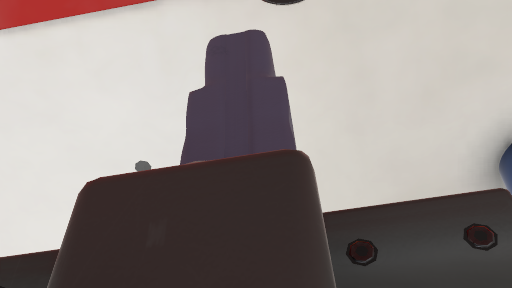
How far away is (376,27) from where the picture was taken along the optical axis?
0.324 metres

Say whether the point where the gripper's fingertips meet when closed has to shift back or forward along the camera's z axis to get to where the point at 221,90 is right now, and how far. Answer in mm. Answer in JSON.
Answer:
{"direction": "back", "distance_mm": 34}

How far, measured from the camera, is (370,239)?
70 mm

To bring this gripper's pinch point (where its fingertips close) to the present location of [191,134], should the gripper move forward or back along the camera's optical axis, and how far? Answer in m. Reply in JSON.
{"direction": "back", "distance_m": 0.044}

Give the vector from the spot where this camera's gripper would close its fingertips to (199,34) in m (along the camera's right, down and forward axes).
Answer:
(-0.037, -0.052, 0.166)

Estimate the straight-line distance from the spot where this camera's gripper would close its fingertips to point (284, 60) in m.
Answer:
0.189

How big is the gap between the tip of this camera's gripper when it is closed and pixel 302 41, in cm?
18.4

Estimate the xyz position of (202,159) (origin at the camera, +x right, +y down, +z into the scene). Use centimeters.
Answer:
(-1.2, 0.4, 10.4)

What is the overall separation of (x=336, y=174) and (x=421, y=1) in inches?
6.98

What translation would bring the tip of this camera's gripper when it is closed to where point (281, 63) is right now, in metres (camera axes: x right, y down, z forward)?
(0.024, -0.035, 0.185)

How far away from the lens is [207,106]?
0.118 meters

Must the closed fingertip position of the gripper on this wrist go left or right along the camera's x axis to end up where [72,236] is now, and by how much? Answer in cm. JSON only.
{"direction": "left", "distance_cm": 1.7}

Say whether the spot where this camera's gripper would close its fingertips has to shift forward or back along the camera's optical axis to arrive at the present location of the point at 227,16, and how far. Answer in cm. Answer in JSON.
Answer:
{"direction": "forward", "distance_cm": 15.8}

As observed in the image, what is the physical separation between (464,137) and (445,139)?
1.7 centimetres

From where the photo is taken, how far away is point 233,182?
54 millimetres

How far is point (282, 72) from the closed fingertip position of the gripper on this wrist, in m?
0.194

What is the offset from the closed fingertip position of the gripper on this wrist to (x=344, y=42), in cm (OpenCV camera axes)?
(7.0, -4.9, 17.5)

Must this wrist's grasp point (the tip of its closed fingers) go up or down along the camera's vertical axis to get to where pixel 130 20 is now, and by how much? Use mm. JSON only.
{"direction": "up", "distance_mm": 60}

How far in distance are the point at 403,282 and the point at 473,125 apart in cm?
37.1

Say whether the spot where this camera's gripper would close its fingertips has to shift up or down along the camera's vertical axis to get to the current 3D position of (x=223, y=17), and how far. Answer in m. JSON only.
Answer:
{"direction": "up", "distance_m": 0.062}
